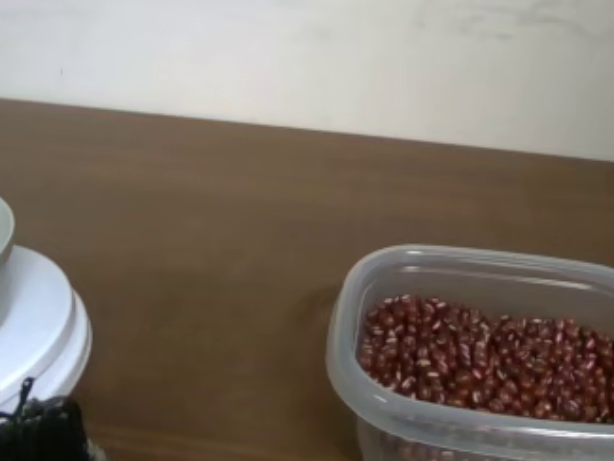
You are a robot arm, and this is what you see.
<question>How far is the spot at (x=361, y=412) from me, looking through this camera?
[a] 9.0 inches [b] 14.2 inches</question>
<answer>[a] 9.0 inches</answer>
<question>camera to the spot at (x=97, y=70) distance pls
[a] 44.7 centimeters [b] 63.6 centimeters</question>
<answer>[b] 63.6 centimeters</answer>
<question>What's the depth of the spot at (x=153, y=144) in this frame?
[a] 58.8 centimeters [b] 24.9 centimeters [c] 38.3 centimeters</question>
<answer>[a] 58.8 centimeters</answer>
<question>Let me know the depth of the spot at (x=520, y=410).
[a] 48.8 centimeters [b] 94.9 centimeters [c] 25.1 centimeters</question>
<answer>[c] 25.1 centimeters</answer>
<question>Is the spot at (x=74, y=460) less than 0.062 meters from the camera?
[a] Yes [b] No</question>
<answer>[b] No</answer>
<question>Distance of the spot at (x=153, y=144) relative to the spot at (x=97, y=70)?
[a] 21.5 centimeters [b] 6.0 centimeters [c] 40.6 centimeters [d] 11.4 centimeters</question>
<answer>[d] 11.4 centimeters</answer>
